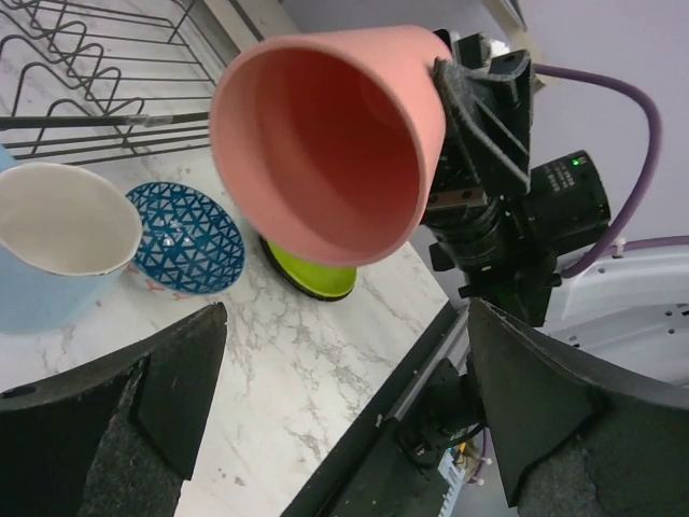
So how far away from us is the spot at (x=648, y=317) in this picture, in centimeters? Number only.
41.4

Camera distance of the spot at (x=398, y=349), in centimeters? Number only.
60.2

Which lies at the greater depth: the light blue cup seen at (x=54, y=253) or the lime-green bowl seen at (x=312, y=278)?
lime-green bowl

